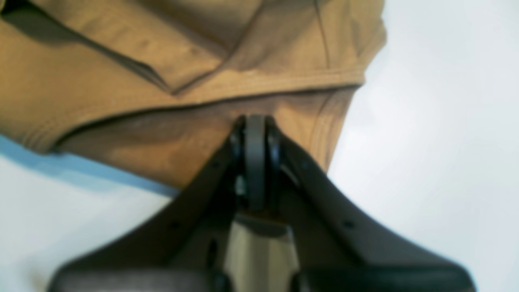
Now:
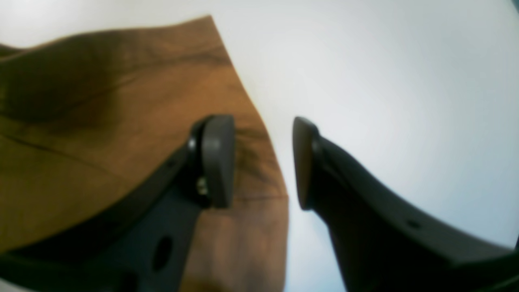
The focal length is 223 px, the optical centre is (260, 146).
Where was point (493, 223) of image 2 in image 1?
out of view
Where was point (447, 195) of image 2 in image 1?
out of view
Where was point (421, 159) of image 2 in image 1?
out of view
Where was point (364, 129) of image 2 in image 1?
out of view
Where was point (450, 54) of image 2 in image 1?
out of view
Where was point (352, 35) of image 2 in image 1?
out of view
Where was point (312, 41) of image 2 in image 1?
out of view
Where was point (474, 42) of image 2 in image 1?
out of view
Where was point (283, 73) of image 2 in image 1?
out of view
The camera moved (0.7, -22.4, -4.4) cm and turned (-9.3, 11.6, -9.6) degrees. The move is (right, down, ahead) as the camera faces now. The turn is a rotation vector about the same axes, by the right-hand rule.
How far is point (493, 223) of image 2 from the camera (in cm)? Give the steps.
Same point in image 1: out of view, so can't triangulate
Depth ≈ 26.5 cm
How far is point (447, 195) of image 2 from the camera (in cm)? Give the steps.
Same point in image 1: out of view, so can't triangulate
Depth ≈ 23.7 cm
